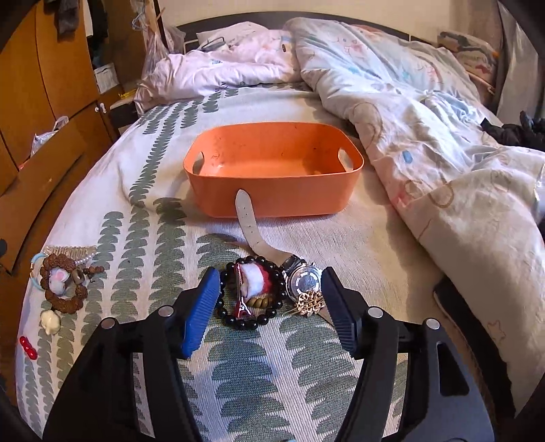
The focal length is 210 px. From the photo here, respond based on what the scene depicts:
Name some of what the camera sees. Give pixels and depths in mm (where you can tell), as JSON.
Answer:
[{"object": "gold brooch", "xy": [309, 303], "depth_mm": 170}, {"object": "watch", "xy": [304, 280], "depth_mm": 180}, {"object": "black bead bracelet", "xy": [252, 321]}, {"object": "crumpled duvet", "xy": [425, 119], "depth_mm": 254}, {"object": "orange basket", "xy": [272, 193], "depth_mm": 205}]

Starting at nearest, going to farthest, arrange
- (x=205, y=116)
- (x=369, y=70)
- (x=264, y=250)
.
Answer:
(x=264, y=250)
(x=205, y=116)
(x=369, y=70)

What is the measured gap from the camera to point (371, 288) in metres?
0.181

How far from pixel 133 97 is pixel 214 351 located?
1602mm

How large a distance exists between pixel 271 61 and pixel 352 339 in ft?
3.004

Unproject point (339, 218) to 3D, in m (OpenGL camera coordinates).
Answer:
(0.084, -0.001, -0.244)

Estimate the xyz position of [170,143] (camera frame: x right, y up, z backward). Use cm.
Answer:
(-22.9, 17.3, -43.3)

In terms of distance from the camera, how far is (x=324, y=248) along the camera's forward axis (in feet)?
0.712

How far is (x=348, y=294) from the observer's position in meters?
0.086

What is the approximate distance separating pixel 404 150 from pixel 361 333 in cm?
27.4

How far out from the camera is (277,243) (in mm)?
229

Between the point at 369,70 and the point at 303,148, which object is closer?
the point at 303,148

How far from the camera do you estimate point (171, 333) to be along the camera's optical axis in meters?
0.061

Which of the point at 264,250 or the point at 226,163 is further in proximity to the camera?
the point at 226,163

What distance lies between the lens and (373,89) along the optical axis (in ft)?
1.495

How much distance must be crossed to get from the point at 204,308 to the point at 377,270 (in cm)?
17.9

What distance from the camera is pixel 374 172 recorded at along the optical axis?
0.296 meters

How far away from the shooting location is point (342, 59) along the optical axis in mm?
634
